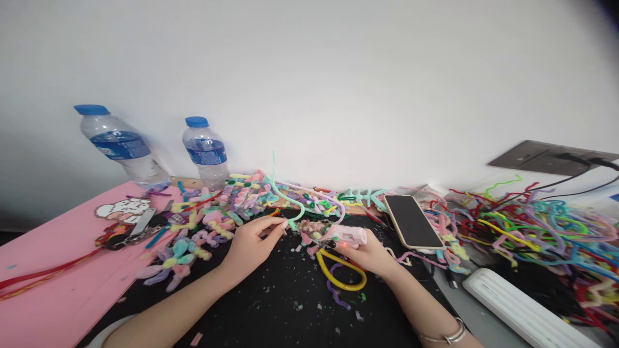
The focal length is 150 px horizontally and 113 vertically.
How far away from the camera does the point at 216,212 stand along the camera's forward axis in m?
0.312

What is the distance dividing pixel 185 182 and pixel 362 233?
451 mm

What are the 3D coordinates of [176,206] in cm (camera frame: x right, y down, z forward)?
(-27.9, 8.9, 32.1)

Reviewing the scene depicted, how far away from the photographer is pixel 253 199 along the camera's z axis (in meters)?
0.328

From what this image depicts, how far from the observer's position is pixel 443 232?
0.343m

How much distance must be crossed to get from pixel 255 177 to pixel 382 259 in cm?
30.9

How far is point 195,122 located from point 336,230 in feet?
1.077

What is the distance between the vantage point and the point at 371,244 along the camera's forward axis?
248 millimetres

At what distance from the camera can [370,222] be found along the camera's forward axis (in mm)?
381

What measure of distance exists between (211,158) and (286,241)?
264mm

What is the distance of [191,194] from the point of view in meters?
0.352

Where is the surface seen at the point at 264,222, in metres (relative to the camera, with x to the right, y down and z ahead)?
(-0.073, 0.105, 0.248)

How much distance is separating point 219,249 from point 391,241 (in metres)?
0.351

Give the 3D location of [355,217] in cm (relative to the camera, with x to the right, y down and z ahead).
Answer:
(11.6, 14.8, 38.9)

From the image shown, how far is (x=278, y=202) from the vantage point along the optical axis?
15.28 inches

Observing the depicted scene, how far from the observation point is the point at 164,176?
0.367 meters

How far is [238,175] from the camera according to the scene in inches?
13.80
